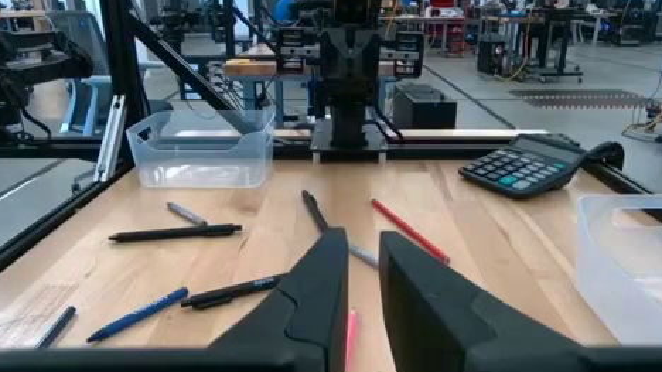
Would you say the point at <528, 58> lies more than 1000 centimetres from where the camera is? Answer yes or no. No.
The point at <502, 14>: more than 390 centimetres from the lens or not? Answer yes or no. Yes.
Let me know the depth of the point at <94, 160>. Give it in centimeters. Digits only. 77.7
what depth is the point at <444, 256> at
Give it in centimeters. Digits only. 46.2
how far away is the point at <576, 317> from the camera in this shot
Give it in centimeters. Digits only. 37.9
